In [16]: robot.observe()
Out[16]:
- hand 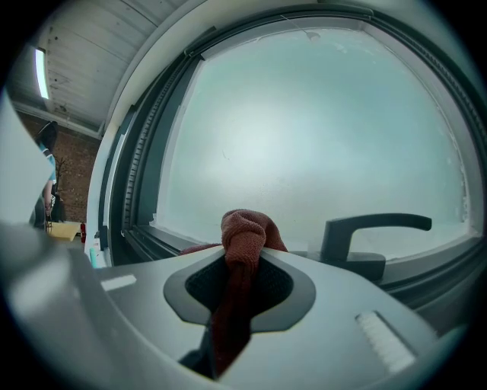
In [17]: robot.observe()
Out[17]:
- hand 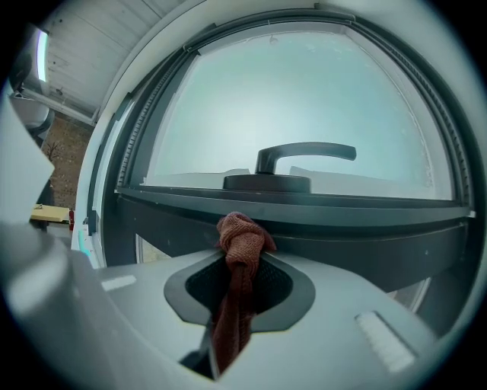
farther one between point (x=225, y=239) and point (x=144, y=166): Point (x=144, y=166)
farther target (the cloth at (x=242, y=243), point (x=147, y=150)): Point (x=147, y=150)
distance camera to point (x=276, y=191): 13 cm
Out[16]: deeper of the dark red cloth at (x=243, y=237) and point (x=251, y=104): Point (x=251, y=104)
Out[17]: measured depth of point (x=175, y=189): 16 cm
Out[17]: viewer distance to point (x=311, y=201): 10 cm
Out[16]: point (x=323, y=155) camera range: 13 cm
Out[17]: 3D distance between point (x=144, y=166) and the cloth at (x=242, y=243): 41 cm
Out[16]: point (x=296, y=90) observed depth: 16 cm
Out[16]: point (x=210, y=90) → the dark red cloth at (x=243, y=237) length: 39 cm
